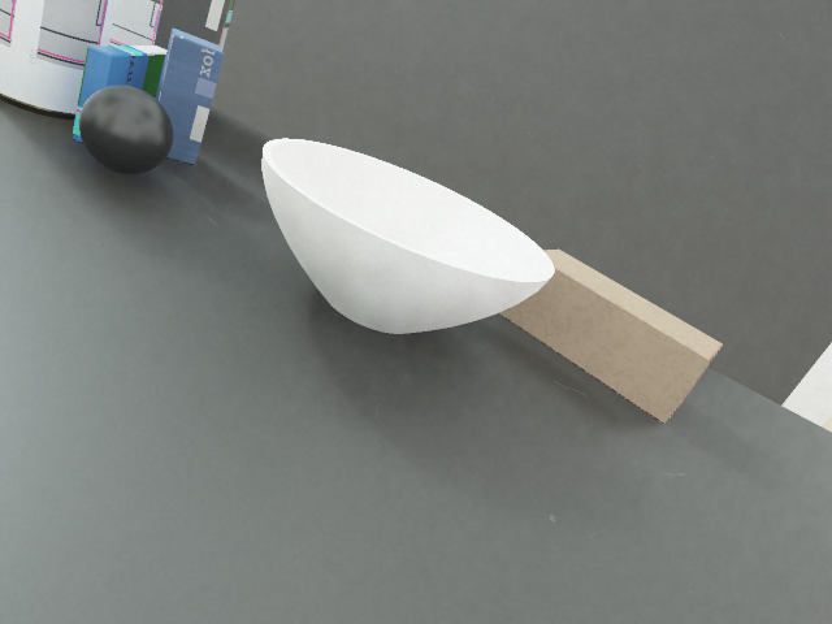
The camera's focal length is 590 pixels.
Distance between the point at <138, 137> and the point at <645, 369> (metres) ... 0.257 metres
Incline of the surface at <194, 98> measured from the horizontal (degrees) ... 90°
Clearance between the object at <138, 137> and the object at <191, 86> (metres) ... 0.022 metres
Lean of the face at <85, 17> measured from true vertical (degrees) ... 0°
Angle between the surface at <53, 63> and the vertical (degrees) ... 0°
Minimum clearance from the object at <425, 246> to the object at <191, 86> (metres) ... 0.086 metres
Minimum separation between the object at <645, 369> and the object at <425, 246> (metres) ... 0.025 metres
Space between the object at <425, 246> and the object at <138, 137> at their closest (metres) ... 0.062 metres
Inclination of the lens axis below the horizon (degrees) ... 22°
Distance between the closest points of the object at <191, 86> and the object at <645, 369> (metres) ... 0.188 metres
